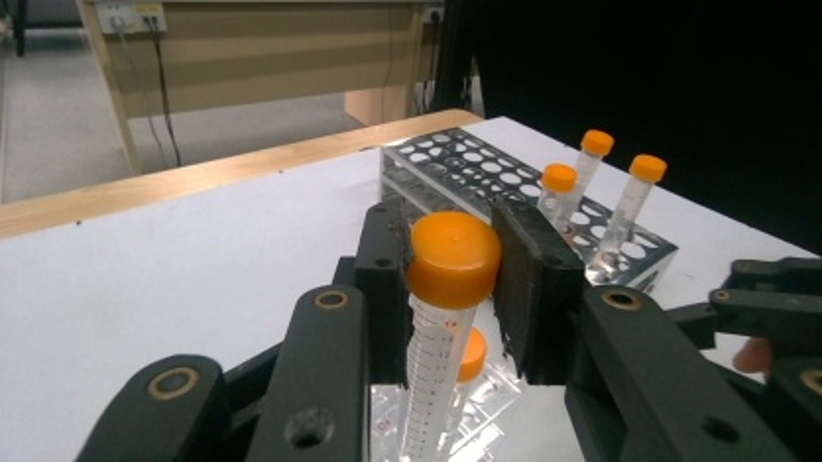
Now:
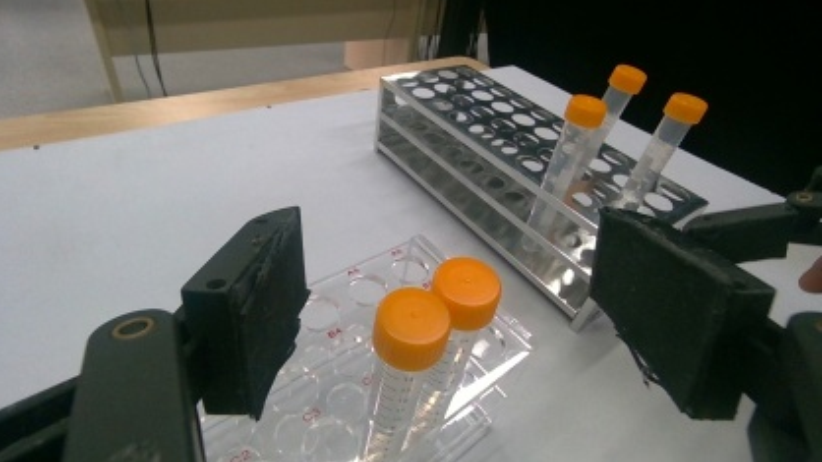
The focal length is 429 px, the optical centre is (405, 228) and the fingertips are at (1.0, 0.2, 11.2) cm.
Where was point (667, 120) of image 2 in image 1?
[633, 179]
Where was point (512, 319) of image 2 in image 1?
[502, 367]
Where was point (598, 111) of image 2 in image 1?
[569, 178]
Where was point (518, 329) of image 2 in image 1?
[507, 375]
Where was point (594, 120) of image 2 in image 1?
[567, 186]
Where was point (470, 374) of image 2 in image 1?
[472, 416]
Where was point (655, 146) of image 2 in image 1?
[626, 200]
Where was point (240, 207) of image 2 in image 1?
[263, 269]
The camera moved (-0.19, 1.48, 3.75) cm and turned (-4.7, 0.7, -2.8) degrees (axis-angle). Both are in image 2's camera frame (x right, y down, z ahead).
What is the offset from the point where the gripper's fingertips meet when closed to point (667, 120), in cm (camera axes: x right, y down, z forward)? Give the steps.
Same point in image 1: (633, 179)
Lens distortion: small
Corrected for the turn = (633, 179) rotated by (4.7, -0.7, 2.8) degrees = (632, 155)
Shift in x = 632 - 667 = -35 px
Pixels from centre = 632 - 405 = 227 px
Depth = (focal length * move right - pixels from centre * move ahead) / shift = (429 * (-0.19) - 227 * 3.75) / (-35) = (-81.51 - 851.25) / (-35) = -932.76 / (-35) = 26.7 cm
Right of the camera ~ 16.6 cm
Down from the camera ~ -6.7 cm
Offset = (right, down, depth) - fingertips = (16.6, -6.7, 26.7) - (1.0, 0.2, 11.2) = (15.6, -6.9, 15.5) cm
Would closing now pinch that exact spot? no
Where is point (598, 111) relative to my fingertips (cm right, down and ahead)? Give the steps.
Same point in image 1: (569, 178)
Lens distortion: small
Corrected for the turn = (569, 178) rotated by (4.7, -0.7, 2.8) degrees = (568, 150)
Shift in y = 150 - 111 = 39 px
Pixels from centre = 150 - 228 = -78 px
Depth = (focal length * move down - pixels from centre * move ahead) / shift = (429 * 1.48 - (-78) * 3.75) / 39 = (634.92 - (-292.5)) / 39 = 927.42 / 39 = 23.8 cm
Right of the camera = (x - centre x) * depth / focal length = (598 - 405) * 23.8 / 429 = 10.7 cm
Down from the camera = (y - centre y) * depth / focal length = (111 - 228) * 23.8 / 429 = -6.5 cm
Offset = (right, down, depth) - fingertips = (10.7, -6.5, 23.8) - (1.0, 0.2, 11.2) = (9.7, -6.7, 12.6) cm
Would closing now pinch that exact spot? no
